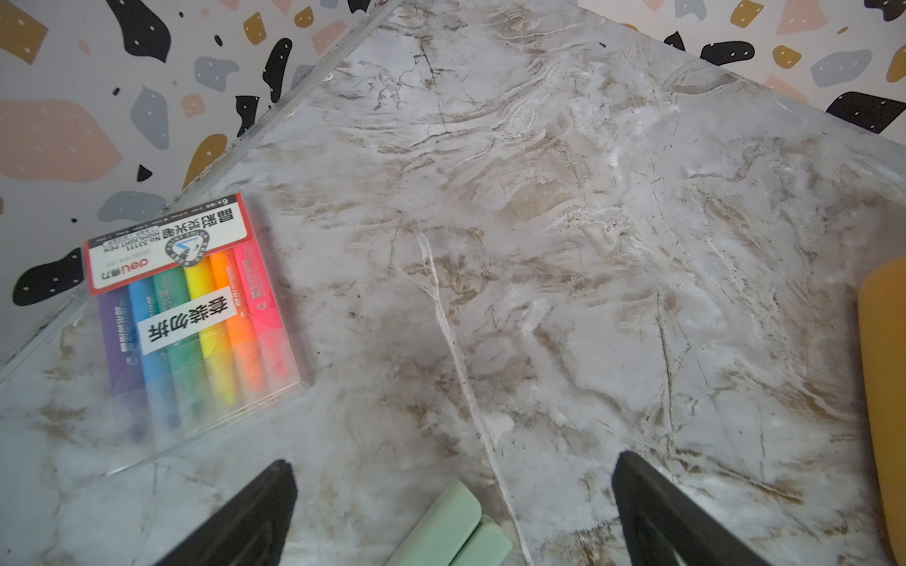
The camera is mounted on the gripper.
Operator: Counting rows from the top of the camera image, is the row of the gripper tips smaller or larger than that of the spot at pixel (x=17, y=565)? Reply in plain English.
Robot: The row number is smaller for the gripper tips.
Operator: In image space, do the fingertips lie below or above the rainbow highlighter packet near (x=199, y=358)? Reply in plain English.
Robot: The fingertips appear below the rainbow highlighter packet near (x=199, y=358) in the 2D image.
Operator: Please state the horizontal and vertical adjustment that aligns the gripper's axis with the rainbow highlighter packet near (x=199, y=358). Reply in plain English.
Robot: The sideways and vertical offset from the gripper's axis to the rainbow highlighter packet near (x=199, y=358) is 14.0 centimeters left and 2.3 centimeters down.
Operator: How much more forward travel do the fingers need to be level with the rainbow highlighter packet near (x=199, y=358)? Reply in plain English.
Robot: The fingertips would draw even with the rainbow highlighter packet after a forward move of 8.3 centimeters.
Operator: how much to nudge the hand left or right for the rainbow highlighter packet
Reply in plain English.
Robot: With respect to the gripper tips, the lateral displacement of the rainbow highlighter packet is 14.0 centimeters left.
